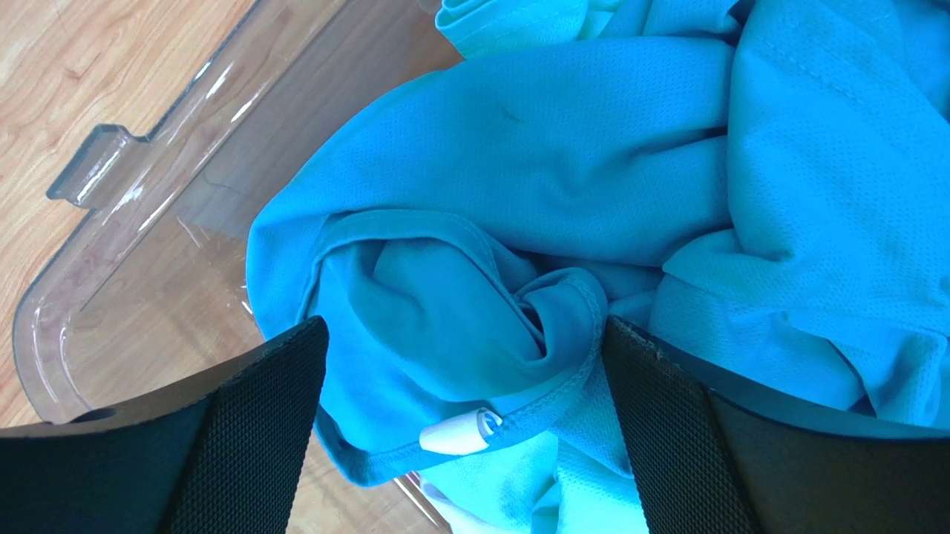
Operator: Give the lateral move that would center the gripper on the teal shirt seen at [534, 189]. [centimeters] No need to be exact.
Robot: Something like 2 centimeters right.
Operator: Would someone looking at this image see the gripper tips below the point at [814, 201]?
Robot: Yes.
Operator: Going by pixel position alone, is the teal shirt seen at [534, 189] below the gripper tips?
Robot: No.
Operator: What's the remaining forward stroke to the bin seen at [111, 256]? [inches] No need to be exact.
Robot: Close to 4 inches.
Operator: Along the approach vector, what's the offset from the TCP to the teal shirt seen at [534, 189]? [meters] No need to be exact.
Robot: 0.04 meters from the fingertips.
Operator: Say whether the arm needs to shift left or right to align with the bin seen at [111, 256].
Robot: It's left for the bin seen at [111, 256].
